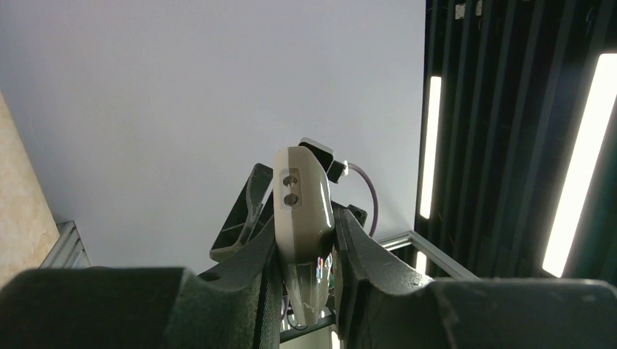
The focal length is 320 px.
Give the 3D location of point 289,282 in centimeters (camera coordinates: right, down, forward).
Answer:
(-0.9, 3.9, 11.4)

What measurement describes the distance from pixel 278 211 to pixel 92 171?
727mm

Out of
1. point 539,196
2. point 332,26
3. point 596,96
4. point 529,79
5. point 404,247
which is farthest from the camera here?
point 539,196

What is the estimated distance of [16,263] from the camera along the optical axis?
478mm

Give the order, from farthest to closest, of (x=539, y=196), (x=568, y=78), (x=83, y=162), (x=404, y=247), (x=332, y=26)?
1. (x=539, y=196)
2. (x=568, y=78)
3. (x=404, y=247)
4. (x=332, y=26)
5. (x=83, y=162)

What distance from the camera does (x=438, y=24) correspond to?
225.0cm

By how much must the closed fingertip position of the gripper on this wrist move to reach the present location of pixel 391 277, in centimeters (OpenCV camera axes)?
(2.0, 0.7, -7.0)

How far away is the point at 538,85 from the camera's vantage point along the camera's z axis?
174.3cm

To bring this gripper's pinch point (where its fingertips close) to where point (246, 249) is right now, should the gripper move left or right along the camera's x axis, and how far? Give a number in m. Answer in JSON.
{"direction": "left", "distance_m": 0.021}

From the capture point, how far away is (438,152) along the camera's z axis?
247.9 centimetres

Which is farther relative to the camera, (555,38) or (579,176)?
(555,38)

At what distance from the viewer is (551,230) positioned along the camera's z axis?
167.5cm

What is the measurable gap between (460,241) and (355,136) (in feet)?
6.570

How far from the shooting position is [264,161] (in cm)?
80.3

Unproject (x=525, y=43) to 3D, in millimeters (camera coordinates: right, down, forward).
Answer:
(1213, -752, 1778)

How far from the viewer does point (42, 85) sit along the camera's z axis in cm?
58.8

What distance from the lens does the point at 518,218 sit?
6.670ft

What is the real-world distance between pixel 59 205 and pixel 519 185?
2.311 metres

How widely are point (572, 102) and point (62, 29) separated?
2149 mm

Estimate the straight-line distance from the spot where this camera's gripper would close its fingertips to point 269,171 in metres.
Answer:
0.175

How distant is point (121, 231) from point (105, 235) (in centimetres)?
3.3

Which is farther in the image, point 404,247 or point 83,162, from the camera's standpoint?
point 404,247

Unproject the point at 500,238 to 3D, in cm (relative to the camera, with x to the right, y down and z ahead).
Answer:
(130.2, 44.7, 216.8)

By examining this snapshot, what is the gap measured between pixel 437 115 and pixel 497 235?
38.37 inches

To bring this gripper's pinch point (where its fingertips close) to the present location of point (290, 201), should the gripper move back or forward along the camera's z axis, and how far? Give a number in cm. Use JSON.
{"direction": "back", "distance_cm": 4.0}

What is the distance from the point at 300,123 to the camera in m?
0.804
